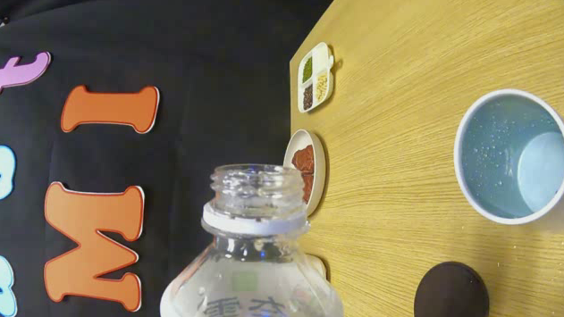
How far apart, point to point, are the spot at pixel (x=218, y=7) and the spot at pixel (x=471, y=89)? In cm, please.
92.8
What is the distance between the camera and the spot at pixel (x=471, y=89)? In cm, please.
26.3
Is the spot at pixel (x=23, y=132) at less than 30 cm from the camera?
nope
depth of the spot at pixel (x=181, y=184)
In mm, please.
713
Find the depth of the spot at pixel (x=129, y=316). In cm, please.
57.9
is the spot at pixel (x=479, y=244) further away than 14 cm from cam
yep
